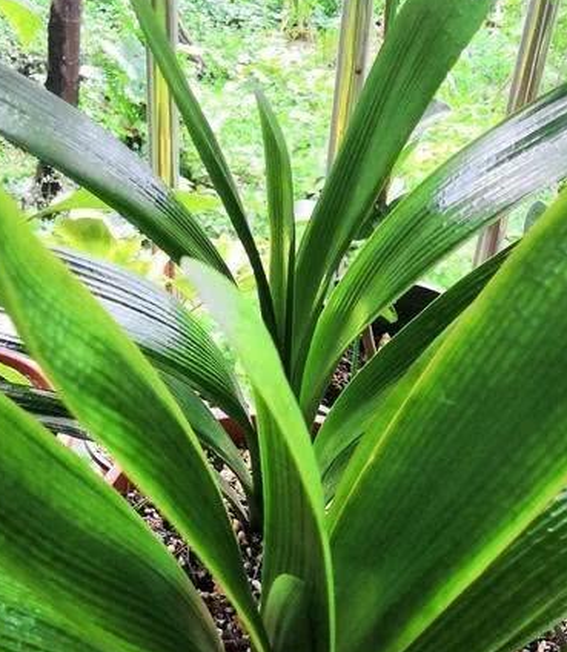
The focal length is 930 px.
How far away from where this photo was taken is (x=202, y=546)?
357mm

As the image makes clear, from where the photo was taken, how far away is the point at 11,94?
641 mm

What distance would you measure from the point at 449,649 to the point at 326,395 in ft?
2.09

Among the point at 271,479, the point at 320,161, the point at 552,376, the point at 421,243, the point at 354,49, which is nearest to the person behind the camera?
the point at 552,376

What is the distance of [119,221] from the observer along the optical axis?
1176mm

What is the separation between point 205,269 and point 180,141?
3.15ft

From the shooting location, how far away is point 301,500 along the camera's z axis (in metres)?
0.37

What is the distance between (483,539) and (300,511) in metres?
0.09

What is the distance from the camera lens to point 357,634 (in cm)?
38

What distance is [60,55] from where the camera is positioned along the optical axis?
3.60 ft

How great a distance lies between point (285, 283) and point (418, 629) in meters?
0.42

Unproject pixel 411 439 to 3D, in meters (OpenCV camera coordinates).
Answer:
(0.05, 0.04, 0.34)

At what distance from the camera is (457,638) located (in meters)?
0.37

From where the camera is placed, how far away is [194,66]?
4.23 feet

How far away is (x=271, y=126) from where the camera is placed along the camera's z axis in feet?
2.29

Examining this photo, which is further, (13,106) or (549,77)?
(549,77)

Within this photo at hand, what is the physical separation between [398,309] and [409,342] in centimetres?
48

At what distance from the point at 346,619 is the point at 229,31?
3.29 feet

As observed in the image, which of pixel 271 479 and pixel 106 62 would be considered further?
pixel 106 62

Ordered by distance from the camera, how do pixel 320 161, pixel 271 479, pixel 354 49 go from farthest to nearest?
pixel 320 161, pixel 354 49, pixel 271 479

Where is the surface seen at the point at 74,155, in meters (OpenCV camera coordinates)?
(-0.14, -0.11, 0.62)

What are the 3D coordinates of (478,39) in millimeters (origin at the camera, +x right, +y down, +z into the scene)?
(272, -398, 1316)
